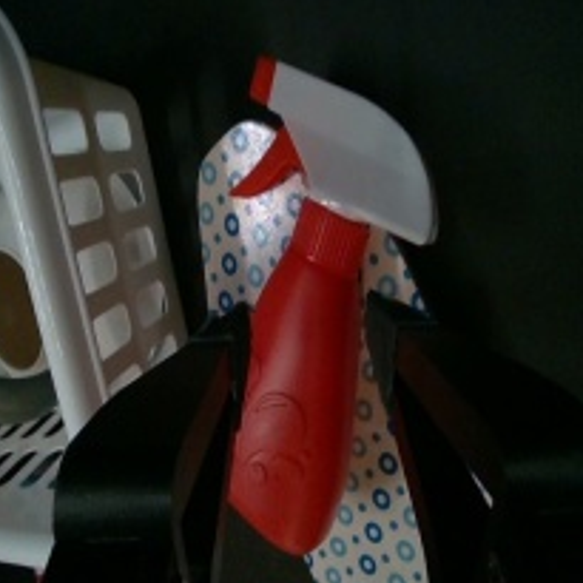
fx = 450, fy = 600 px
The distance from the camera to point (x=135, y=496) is 2.8 inches.
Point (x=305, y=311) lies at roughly 7.1 inches from the camera.
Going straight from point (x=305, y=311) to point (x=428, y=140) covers 3.7 inches.
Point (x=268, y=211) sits 8.6 inches from the camera.
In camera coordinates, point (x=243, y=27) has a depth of 9.4 inches.
